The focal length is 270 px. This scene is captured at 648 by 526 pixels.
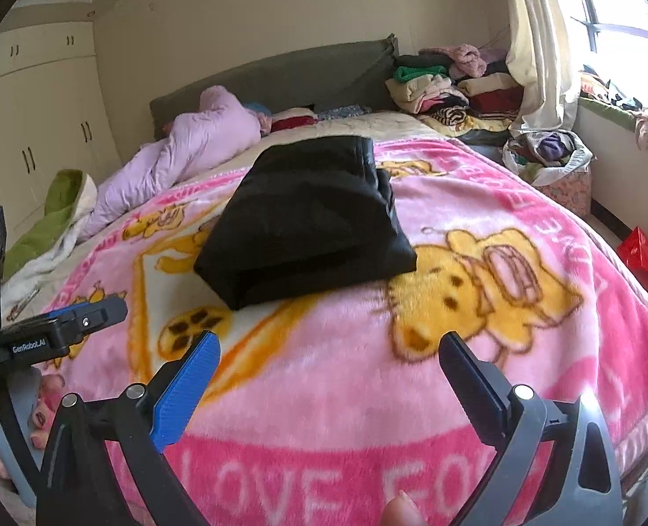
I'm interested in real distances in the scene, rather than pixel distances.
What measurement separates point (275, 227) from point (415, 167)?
17.74 inches

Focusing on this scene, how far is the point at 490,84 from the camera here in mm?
1158

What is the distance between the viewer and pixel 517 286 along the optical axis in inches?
8.65

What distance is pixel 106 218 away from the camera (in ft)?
2.592

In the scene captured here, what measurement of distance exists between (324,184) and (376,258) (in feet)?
0.282

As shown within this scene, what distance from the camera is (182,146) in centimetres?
91.1

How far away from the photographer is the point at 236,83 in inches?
67.37

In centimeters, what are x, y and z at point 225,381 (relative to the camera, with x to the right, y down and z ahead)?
(-8.2, 9.8, 20.0)

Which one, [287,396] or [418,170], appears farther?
[418,170]

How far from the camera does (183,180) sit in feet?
3.315

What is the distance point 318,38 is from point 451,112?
49.44 inches

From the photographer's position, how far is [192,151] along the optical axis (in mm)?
946

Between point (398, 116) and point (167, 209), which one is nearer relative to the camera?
point (167, 209)

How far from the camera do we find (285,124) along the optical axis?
1.618m

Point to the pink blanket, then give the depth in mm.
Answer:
(420, 411), 153 mm

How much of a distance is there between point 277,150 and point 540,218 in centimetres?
41.5

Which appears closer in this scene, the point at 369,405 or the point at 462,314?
the point at 369,405

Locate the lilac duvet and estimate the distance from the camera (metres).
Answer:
(190, 154), 0.945 metres

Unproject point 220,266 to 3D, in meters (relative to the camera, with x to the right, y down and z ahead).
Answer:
(-0.099, 0.004, 0.246)
